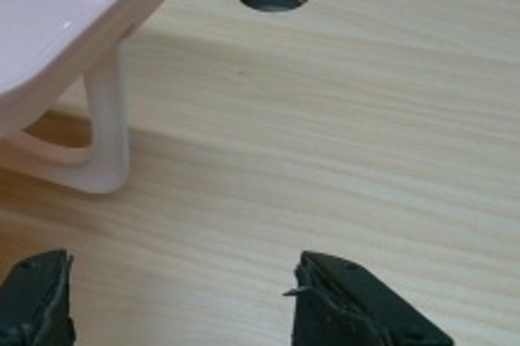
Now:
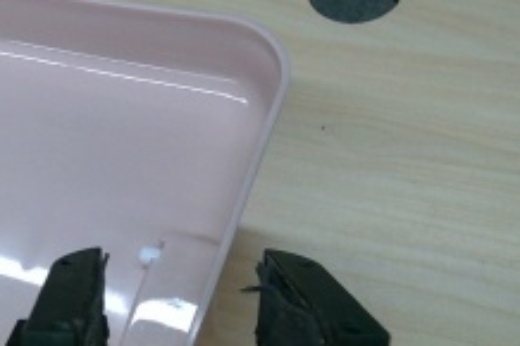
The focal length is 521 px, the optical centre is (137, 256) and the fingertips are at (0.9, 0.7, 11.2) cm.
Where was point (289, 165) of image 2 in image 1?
[209, 96]
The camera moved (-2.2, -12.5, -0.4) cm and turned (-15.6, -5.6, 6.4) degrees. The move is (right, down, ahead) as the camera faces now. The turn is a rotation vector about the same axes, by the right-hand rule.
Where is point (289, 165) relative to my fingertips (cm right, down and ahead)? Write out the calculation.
Same point in image 1: (209, 96)
Lens distortion: small
With the camera's turn undone = (209, 96) rotated by (15.6, 5.6, -6.4) degrees = (246, -95)
Disparity in y = -95 - 165 = -260 px
Pixels from centre = -95 - 256 = -351 px
Depth = (focal length × move down - pixels from centre × move ahead) / disparity = (521 × (-12.5) - (-351) × (-0.4)) / (-260) = (-6512.5 - 140.4) / (-260) = -6652.9 / (-260) = 25.6 cm
Right of the camera = (x - centre x) × depth / focal length = (289 - 137) × 25.6 / 521 = 7.5 cm
Down from the camera = (y - centre y) × depth / focal length = (165 - 256) × 25.6 / 521 = -4.5 cm
From the fingertips = (right, down, depth) - fingertips = (7.5, -4.5, 25.6) - (0.9, 0.7, 11.2) = (6.6, -5.2, 14.4) cm
Would the fingertips close on that exact spot? no
